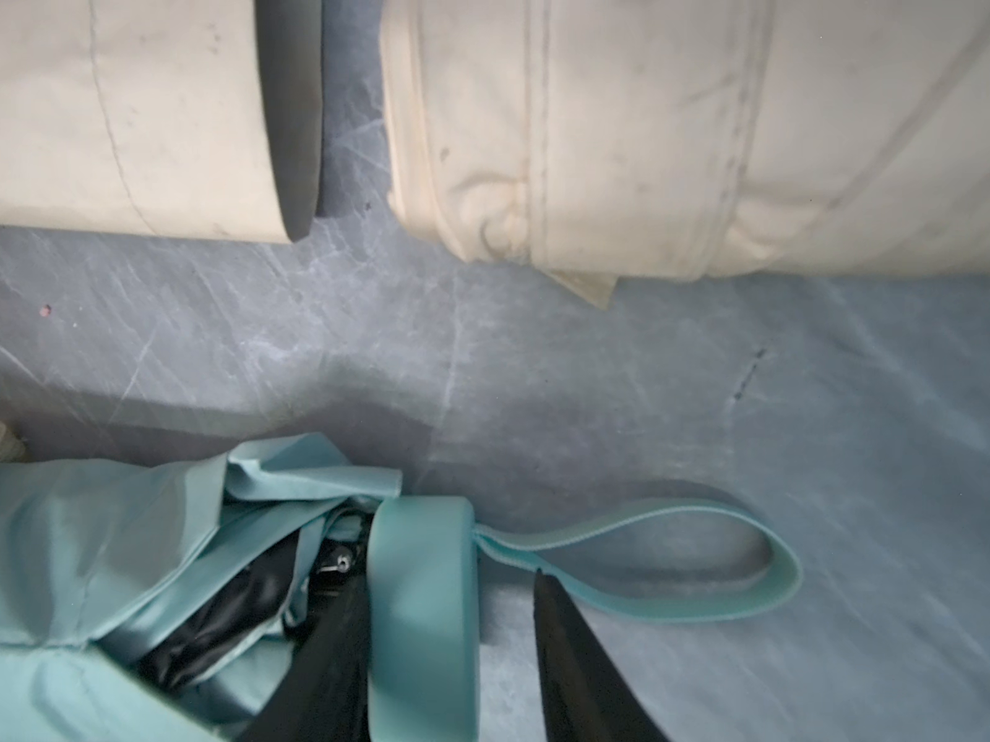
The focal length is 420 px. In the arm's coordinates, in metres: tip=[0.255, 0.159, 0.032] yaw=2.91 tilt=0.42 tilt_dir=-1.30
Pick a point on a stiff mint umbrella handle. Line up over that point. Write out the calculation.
Stiff mint umbrella handle: at (426, 609)
Where the gripper would land: (457, 602)
Offset right in the image ≈ -0.004 m
Offset up in the image ≈ 0.005 m
Image right, in the arm's axes = (cos(yaw), sin(yaw)) = (cos(2.91), sin(2.91)) = (-0.973, 0.230)
Image up, in the arm's axes = (-sin(yaw), cos(yaw)) = (-0.230, -0.973)
Move = offset right × image right + offset up × image up = -0.004 × (-0.973, 0.230) + 0.005 × (-0.230, -0.973) = (0.003, -0.006) m
New position = tip + move = (0.255, 0.159) + (0.003, -0.006) = (0.258, 0.153) m
Length of the move = √(0.003² + (-0.006)²) = 0.007 m
Lined up before the move (within 0.02 m)? 0.007 < 0.02, so yes
